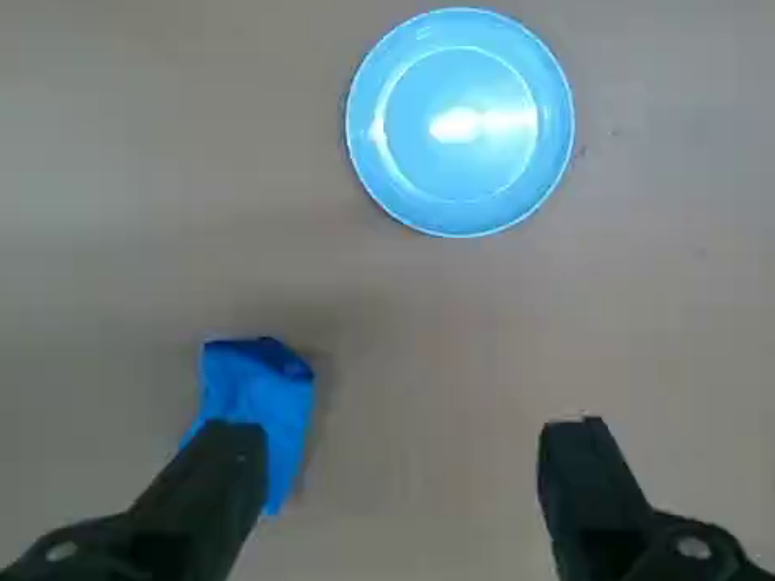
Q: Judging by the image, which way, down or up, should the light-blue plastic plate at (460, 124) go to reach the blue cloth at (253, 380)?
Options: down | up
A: down
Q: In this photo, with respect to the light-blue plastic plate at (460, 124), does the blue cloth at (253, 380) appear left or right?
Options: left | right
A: left
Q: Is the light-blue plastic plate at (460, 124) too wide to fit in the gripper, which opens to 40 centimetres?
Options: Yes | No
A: No
